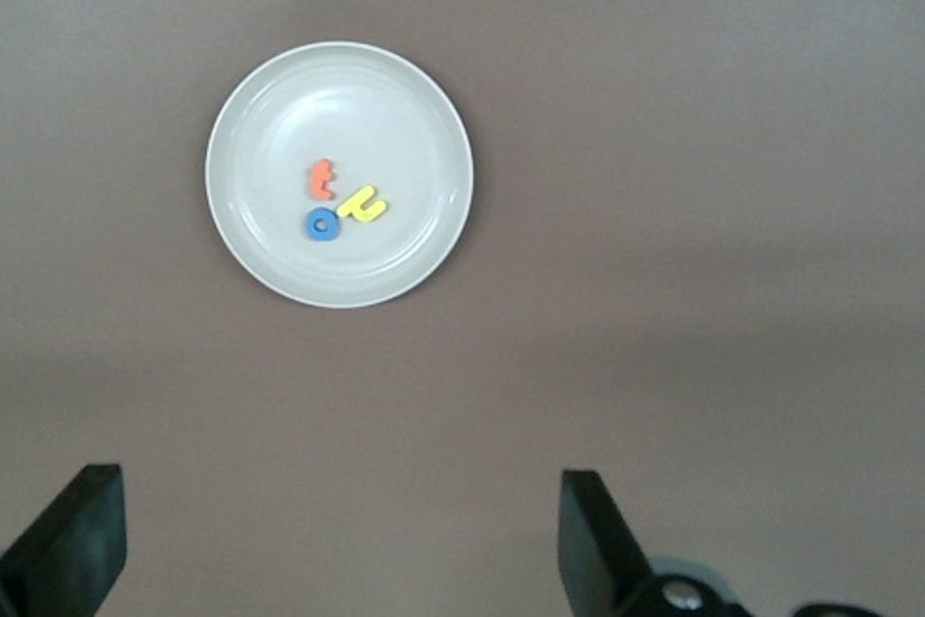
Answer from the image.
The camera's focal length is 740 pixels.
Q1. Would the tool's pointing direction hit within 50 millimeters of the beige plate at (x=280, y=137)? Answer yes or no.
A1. No

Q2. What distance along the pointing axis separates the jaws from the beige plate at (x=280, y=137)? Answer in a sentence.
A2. The gripper's remaining advance to be level with the beige plate at (x=280, y=137) is 16.2 inches.

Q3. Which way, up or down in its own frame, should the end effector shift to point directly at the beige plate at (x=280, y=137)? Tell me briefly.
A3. Move the gripper up.

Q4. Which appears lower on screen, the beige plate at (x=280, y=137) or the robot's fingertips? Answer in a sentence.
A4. The robot's fingertips are lower in the picture.

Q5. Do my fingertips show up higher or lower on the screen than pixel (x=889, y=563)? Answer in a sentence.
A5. In the camera image, the fingertips appear higher than pixel (x=889, y=563).

